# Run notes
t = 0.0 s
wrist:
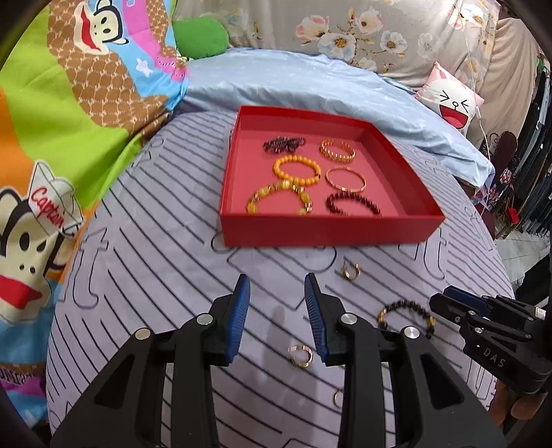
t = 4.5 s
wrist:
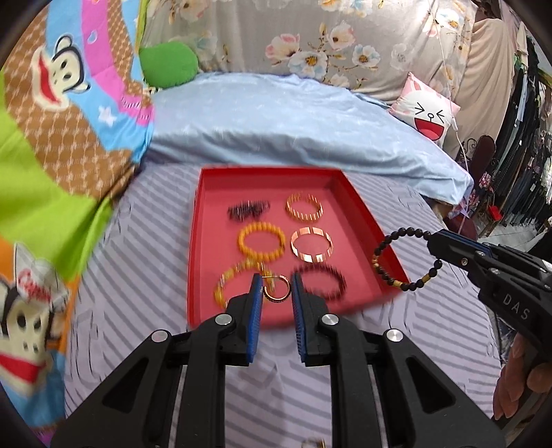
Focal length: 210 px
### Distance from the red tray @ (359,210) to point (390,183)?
~21.9 centimetres.

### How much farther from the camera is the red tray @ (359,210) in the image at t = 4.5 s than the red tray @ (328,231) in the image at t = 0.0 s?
12.6 centimetres.

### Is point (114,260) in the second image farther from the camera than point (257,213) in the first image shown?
Yes.

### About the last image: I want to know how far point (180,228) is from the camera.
~28.2 centimetres.

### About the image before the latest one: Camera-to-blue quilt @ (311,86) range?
~48.1 centimetres.

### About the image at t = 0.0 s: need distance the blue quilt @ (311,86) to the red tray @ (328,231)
~48.6 centimetres.

